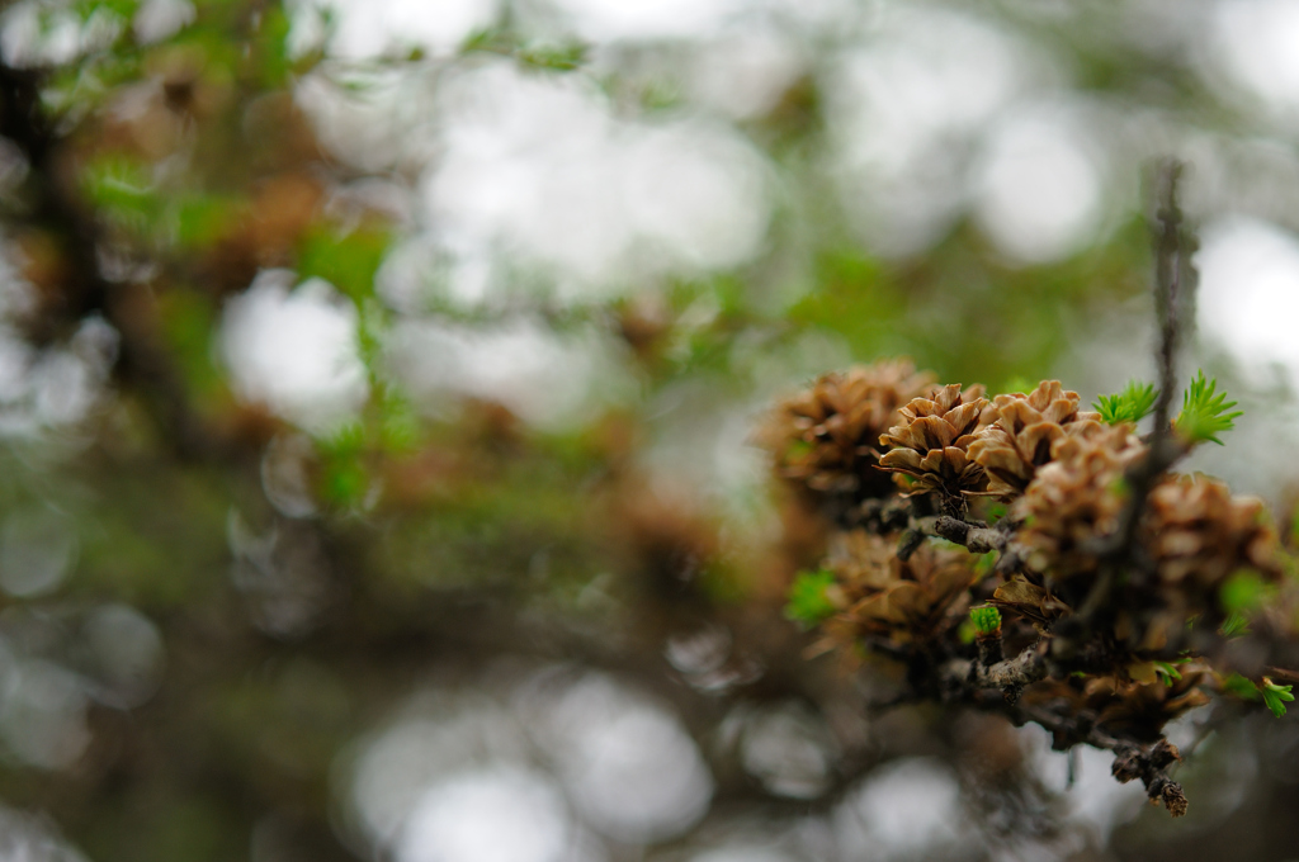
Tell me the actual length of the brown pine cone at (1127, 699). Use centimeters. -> about 2.3 cm
